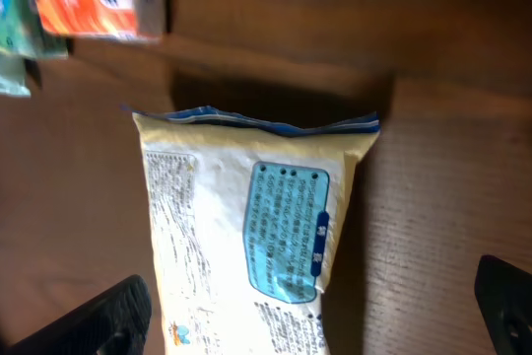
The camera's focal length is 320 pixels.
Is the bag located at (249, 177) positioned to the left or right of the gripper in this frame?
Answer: Hmm, left.
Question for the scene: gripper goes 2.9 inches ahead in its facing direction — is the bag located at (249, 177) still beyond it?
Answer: nope
